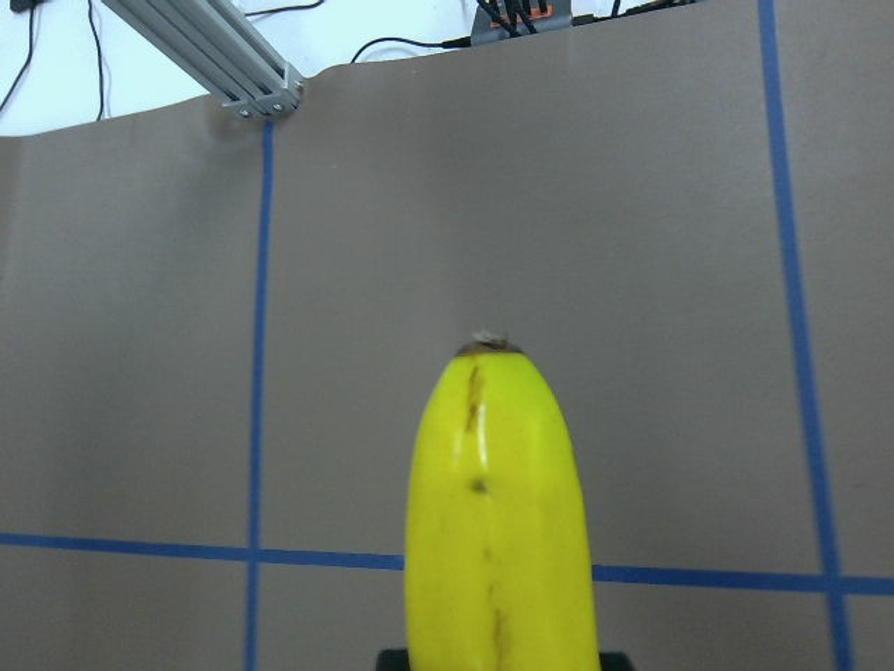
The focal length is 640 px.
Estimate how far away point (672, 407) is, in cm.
42.1
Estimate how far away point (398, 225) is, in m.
0.52
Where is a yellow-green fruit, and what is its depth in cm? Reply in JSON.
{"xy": [497, 583], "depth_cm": 12.6}
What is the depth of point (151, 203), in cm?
61.8
